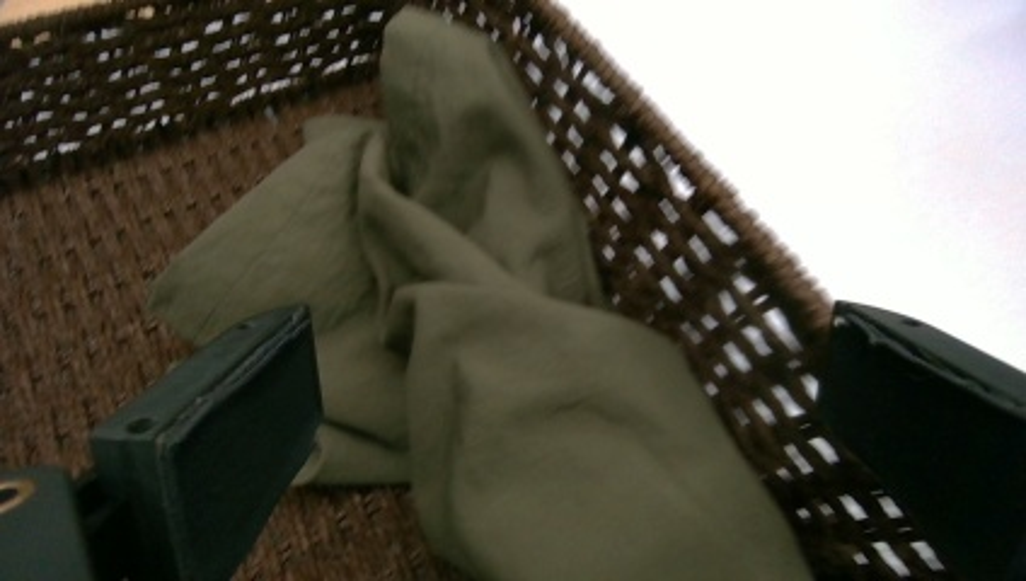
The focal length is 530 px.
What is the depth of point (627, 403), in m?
0.130
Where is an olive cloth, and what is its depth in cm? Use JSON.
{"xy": [514, 403], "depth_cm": 13.2}
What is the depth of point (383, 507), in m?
0.186
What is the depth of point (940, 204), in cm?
27.4
